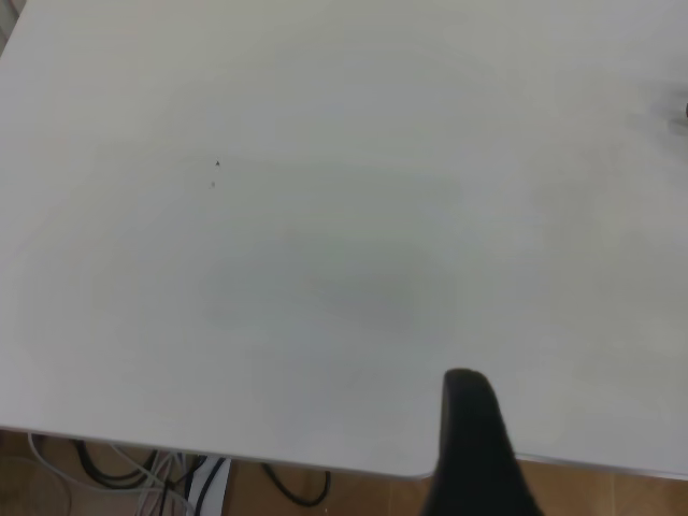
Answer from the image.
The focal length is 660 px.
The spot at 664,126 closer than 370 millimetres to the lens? No
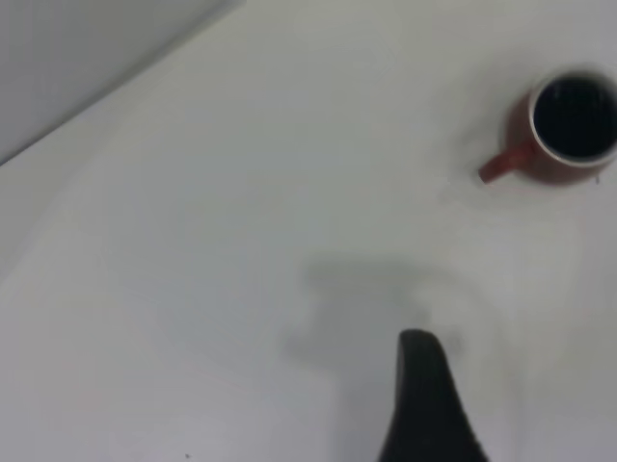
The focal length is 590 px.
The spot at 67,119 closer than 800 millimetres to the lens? Yes
